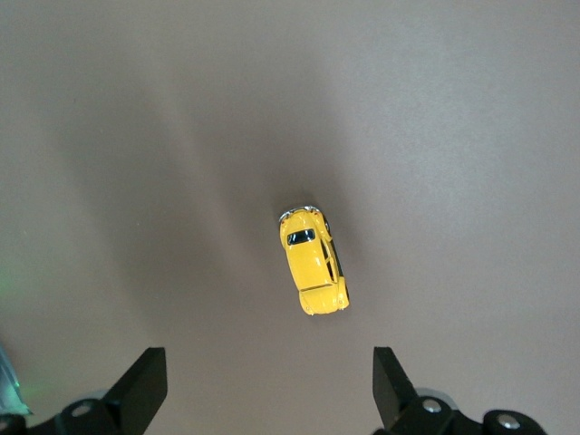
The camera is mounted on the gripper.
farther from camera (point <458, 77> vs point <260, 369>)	Point <260, 369>
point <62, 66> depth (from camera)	350 mm
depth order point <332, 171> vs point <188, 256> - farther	Point <188, 256>
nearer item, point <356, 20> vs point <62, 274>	Point <356, 20>
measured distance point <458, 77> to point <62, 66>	376 mm
